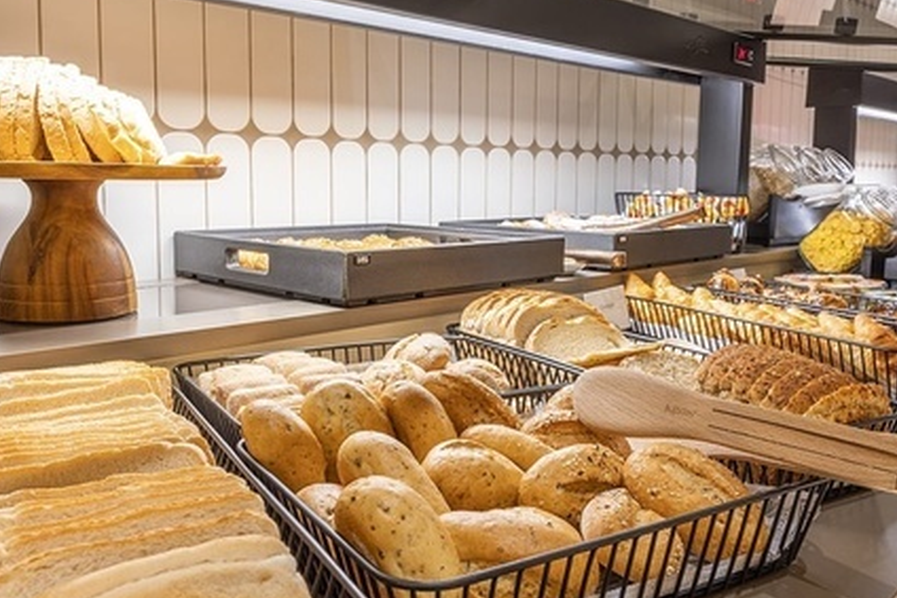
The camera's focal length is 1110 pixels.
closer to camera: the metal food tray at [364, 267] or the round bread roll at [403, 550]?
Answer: the round bread roll
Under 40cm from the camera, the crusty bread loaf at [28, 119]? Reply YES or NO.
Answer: NO
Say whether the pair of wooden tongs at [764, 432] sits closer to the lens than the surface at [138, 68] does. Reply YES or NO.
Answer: YES
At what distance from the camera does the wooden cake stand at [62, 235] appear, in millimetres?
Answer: roughly 982mm
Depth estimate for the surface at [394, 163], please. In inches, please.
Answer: roughly 61.5in
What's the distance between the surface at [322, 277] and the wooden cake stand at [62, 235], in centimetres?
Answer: roughly 24.6cm
